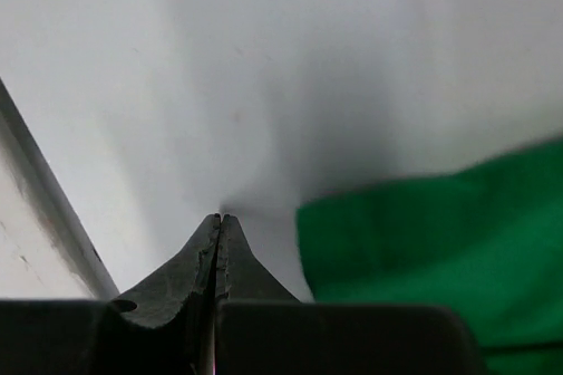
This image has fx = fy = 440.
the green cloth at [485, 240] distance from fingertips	8.0 cm.
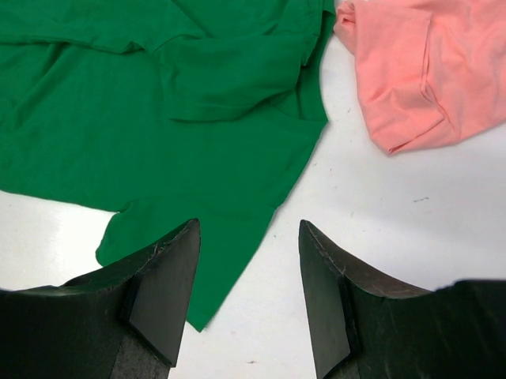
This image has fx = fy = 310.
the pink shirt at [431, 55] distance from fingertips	33.7 cm.
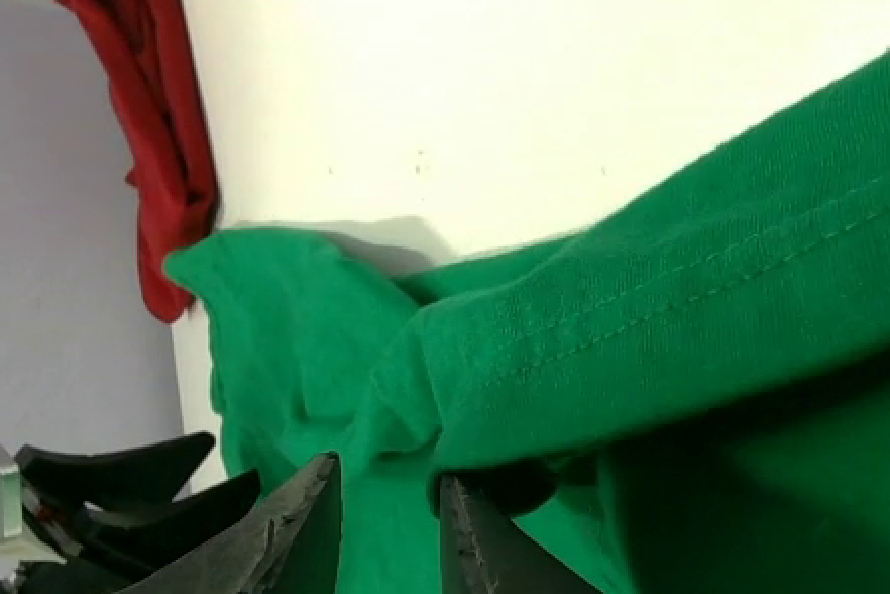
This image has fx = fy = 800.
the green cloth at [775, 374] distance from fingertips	7.0 cm.
